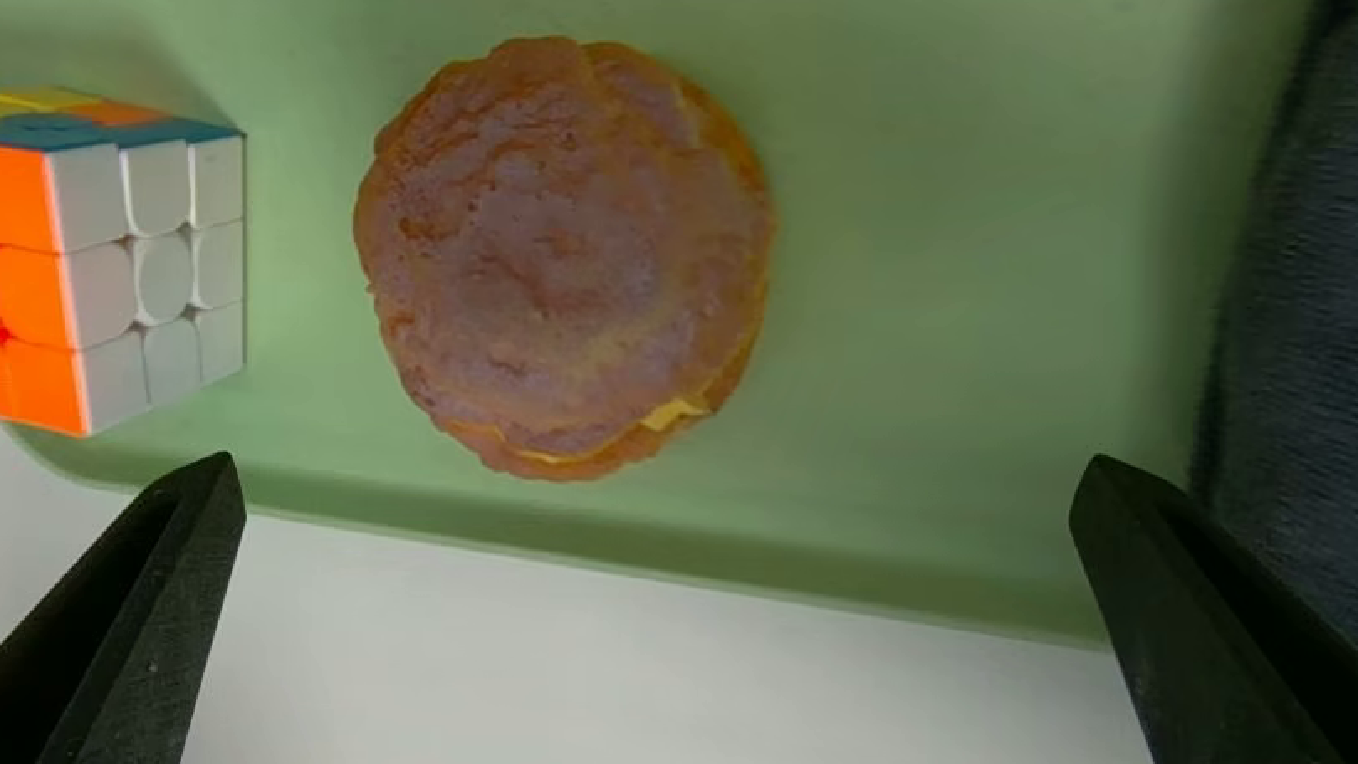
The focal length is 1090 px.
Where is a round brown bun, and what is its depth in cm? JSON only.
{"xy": [559, 204], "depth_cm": 15.8}
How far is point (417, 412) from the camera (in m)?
0.250
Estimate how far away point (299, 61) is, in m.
0.224
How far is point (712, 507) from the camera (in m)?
0.230
